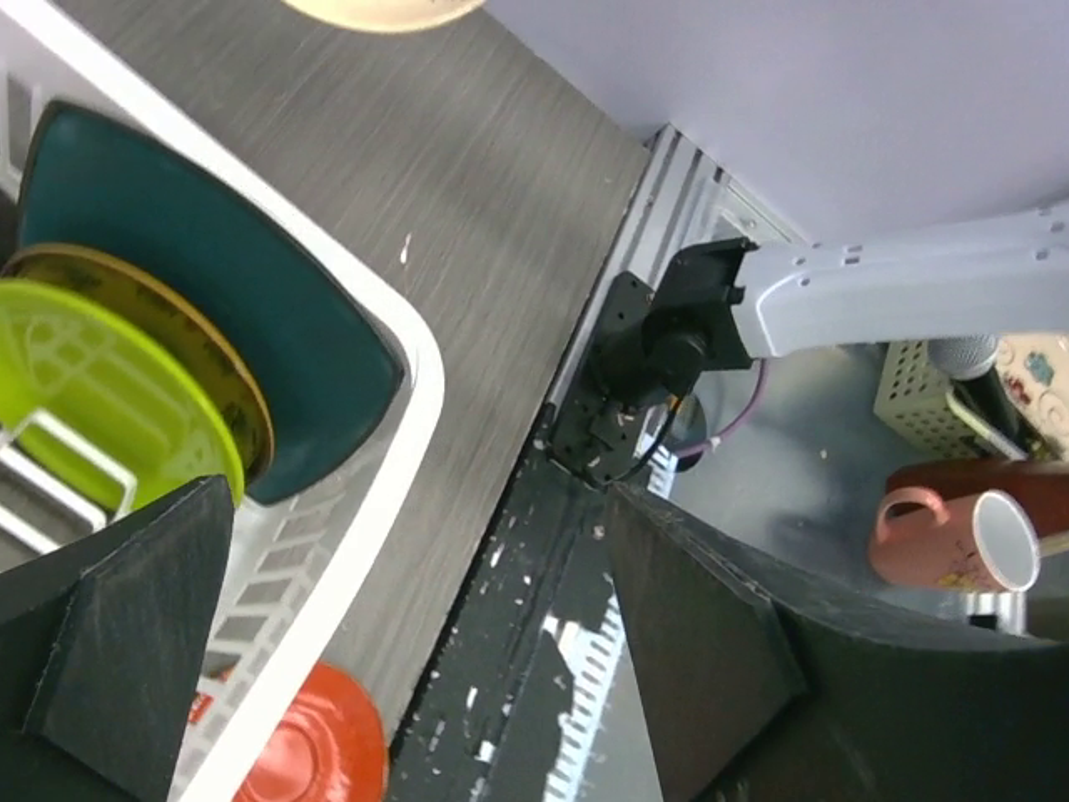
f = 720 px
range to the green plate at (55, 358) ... 32 cm
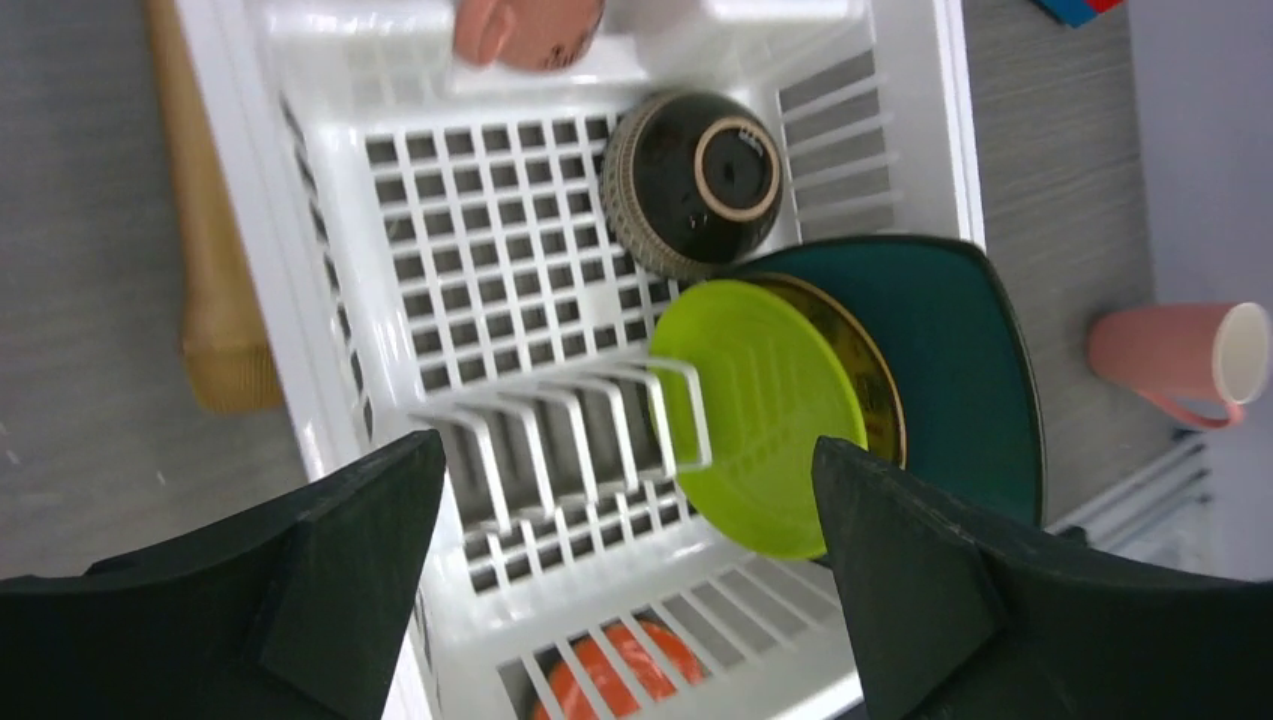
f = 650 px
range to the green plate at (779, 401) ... 32 cm
